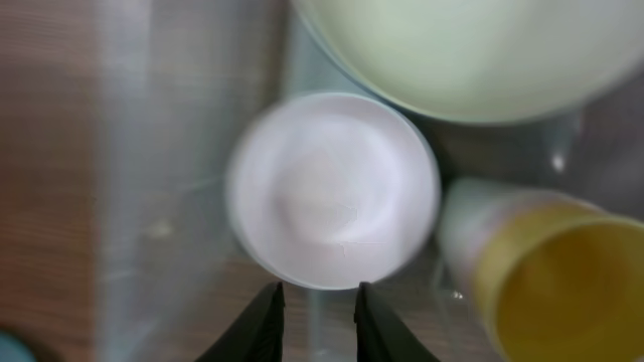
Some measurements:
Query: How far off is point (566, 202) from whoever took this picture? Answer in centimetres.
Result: 15.0 cm
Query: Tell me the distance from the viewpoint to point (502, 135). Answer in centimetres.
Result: 24.2 cm
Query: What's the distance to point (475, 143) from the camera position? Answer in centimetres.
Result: 24.4 cm
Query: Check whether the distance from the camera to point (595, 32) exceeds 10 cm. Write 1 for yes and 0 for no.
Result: 1
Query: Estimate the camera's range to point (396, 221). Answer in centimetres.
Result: 22.3 cm
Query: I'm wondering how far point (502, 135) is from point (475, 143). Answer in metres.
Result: 0.021 m
